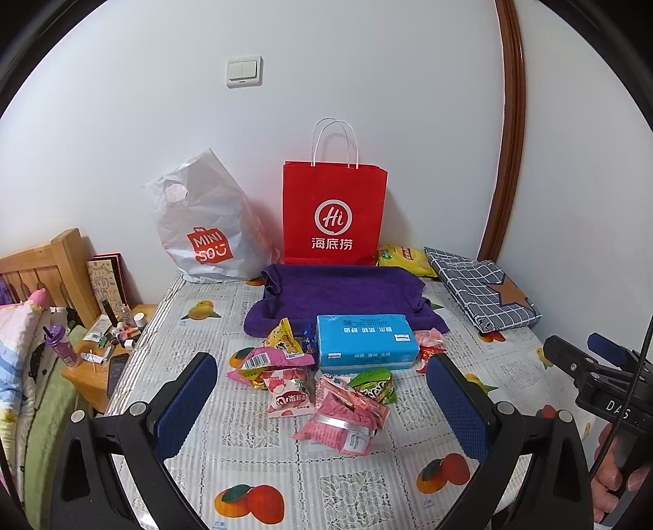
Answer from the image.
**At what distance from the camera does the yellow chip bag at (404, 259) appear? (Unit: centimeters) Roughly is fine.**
about 66 cm

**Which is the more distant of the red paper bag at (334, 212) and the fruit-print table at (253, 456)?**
the red paper bag

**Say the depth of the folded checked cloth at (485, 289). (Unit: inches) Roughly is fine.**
about 23 in

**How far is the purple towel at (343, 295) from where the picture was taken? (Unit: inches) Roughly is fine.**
about 22 in

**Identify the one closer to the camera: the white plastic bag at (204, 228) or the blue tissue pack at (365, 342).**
the blue tissue pack

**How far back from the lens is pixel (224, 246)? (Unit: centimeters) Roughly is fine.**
about 52 cm

